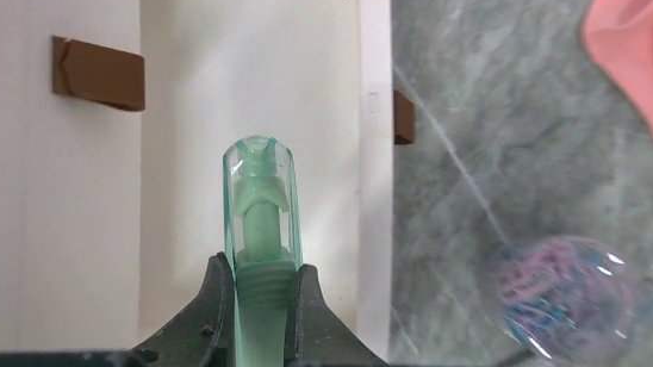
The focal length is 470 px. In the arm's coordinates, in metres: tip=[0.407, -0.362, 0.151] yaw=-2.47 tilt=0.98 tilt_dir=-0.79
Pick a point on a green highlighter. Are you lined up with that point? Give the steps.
Green highlighter: pixel (261, 197)
Spot straight below the gripper: (318, 266)
Error right in the image ≈ -0.002 m
Error up in the image ≈ 0.022 m
Image right, in the arm's axes = (cos(yaw), sin(yaw)) = (cos(-2.47), sin(-2.47)) = (-0.783, -0.622)
Image up, in the arm's axes = (-sin(yaw), cos(yaw)) = (0.622, -0.783)
Move = error right × image right + error up × image up = -0.002 × (-0.783, -0.622) + 0.022 × (0.622, -0.783) = (0.015, -0.016) m
Target = tip + move = (0.407, -0.362) + (0.015, -0.016) = (0.422, -0.378) m
Length of the move = √(0.015² + (-0.016)²) = 0.022 m
Lined up (within 0.02 m)? 0.022 ≥ 0.02, so no
